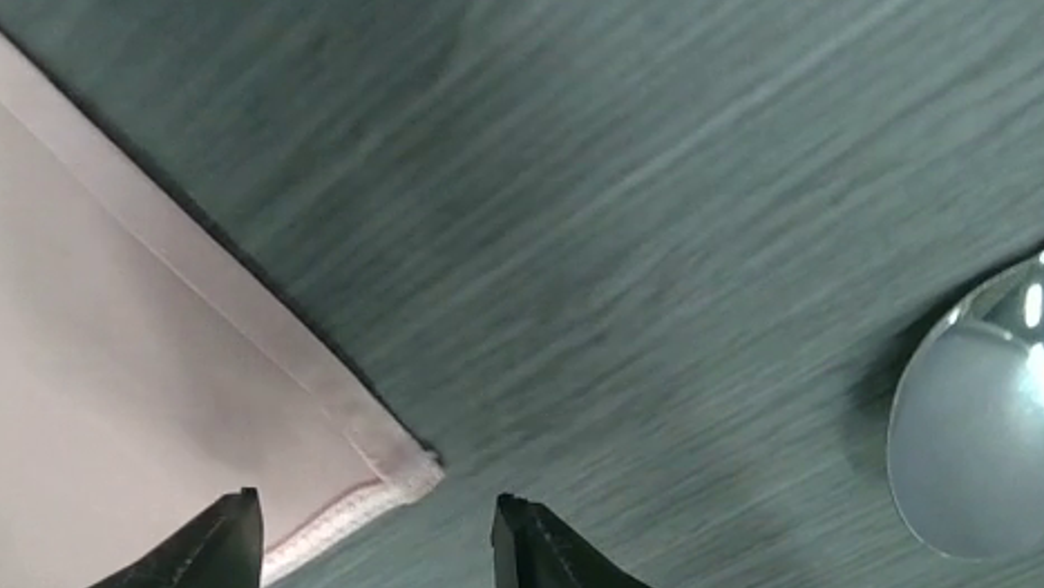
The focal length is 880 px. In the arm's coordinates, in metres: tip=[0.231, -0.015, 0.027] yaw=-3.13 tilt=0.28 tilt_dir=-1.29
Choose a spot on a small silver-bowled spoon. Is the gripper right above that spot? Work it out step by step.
Small silver-bowled spoon: pixel (998, 414)
Spot straight below the gripper: (388, 459)
Gap right in the image ≈ 0.094 m
Gap up in the image ≈ 0.025 m
Image right, in the arm's axes = (cos(yaw), sin(yaw)) = (cos(-3.13), sin(-3.13)) = (-1.000, -0.012)
Image up, in the arm's axes = (-sin(yaw), cos(yaw)) = (0.012, -1.000)
Move = gap right × image right + gap up × image up = 0.094 × (-1.000, -0.012) + 0.025 × (0.012, -1.000) = (-0.094, -0.026) m
Goal = tip + move = (0.231, -0.015) + (-0.094, -0.026) = (0.137, -0.041) m
Length of the move = √((-0.094)² + (-0.026)²) = 0.098 m
Lined up (within 0.02 m)? 0.098 ≥ 0.02, so no
